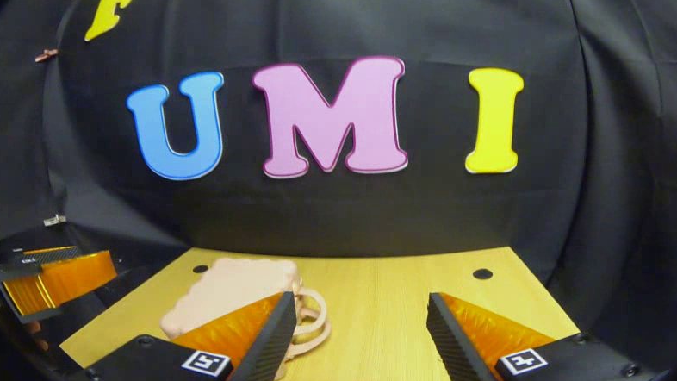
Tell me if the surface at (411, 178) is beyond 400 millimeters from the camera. yes
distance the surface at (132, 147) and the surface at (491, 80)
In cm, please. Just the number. 99.9
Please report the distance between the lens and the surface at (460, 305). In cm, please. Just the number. 11.7
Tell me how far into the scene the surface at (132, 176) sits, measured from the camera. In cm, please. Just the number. 66.0
